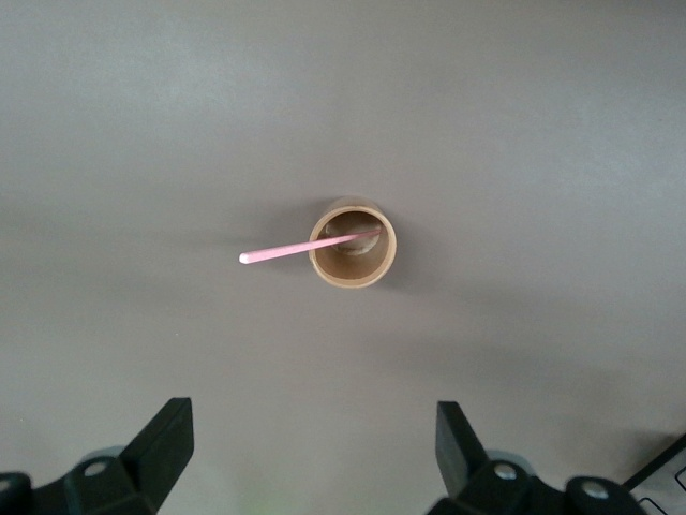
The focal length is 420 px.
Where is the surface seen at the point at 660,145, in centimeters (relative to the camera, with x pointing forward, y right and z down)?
(48.7, 37.4, -13.5)

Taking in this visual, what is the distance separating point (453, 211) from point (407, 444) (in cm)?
32.9

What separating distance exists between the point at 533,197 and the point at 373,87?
0.765ft

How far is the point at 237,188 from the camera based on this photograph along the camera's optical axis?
0.506 meters

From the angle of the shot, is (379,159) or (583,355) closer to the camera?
(379,159)

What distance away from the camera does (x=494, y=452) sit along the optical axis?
1.889 ft

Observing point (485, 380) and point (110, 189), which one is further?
point (485, 380)

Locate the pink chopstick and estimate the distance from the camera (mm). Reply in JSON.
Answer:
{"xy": [304, 247], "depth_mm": 371}

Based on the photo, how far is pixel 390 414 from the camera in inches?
22.41

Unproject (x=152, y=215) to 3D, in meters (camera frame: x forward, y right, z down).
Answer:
(0.514, -0.240, -0.055)

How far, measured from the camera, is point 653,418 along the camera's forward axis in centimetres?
56.5

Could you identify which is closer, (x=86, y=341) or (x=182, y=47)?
(x=182, y=47)

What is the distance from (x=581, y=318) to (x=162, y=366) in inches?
22.01

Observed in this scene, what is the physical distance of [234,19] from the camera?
465 mm

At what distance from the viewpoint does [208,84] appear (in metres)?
0.480

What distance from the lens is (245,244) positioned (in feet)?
1.707

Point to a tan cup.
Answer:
(354, 243)

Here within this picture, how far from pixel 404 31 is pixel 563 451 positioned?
58.9 centimetres

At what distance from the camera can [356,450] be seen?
0.582 meters
